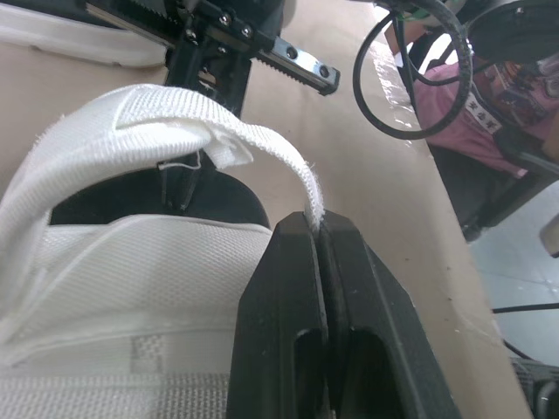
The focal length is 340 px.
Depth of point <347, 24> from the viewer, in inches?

15.5 in, roughly.

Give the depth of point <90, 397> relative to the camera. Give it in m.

0.074 m, roughly.

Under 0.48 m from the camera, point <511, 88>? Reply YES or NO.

NO

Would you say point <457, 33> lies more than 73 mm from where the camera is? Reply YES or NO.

YES

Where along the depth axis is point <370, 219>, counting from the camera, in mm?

Estimated at 219 mm.

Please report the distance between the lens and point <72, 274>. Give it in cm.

The depth is 8.4 cm.

